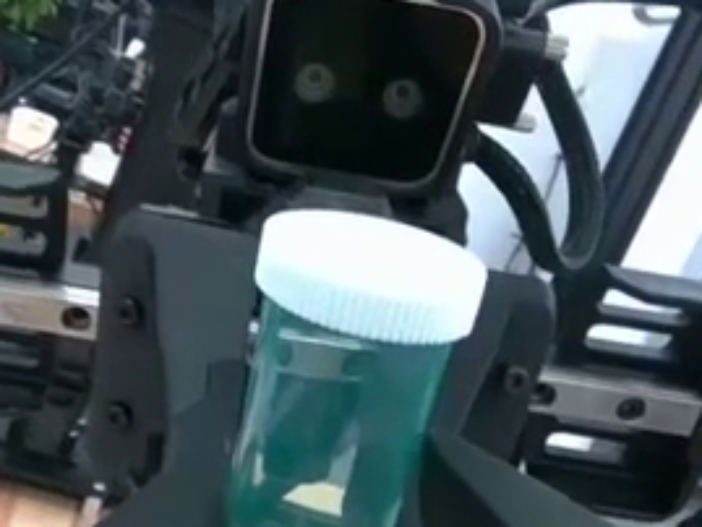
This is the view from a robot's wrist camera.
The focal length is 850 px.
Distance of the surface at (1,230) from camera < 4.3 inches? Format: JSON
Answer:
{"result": false}
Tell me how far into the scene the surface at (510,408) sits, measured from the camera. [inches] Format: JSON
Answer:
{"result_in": 6.8}
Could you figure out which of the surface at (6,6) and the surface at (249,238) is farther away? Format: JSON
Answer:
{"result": "surface at (6,6)"}
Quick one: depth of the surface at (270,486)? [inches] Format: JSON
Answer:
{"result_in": 4.0}
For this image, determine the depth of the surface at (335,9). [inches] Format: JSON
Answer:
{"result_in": 6.8}
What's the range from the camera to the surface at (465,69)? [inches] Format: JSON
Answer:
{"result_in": 7.1}
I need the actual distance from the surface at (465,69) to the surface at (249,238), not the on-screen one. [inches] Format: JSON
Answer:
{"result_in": 2.2}
